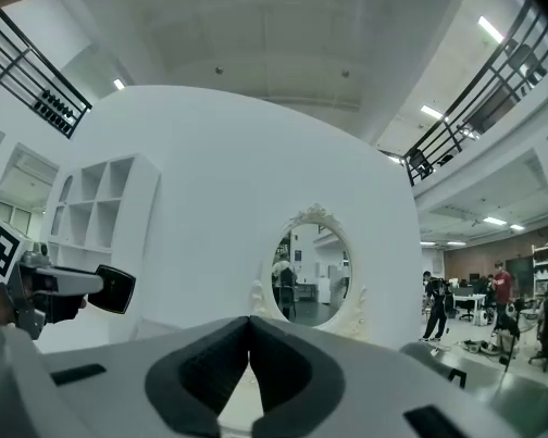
Operator: Need the closer of point (345, 287) and point (189, 110) to the camera.
Robot: point (345, 287)
Operator: Checking: how far is point (153, 263) from my camera right now? Give it in mm. Roughly is fine.
Robot: 833 millimeters
Operator: What is the Euclidean distance between point (313, 274) and point (247, 268)? Give it in mm. Roughly is fine.
Robot: 375 millimeters
Operator: Along the viewing direction, how far away is point (313, 274)? Give it in mm. Roughly is fine.
Robot: 892 millimeters
Operator: How far off is point (247, 268) from whoever took this picture? Give it in mm. Roughly is fine.
Robot: 866 millimeters
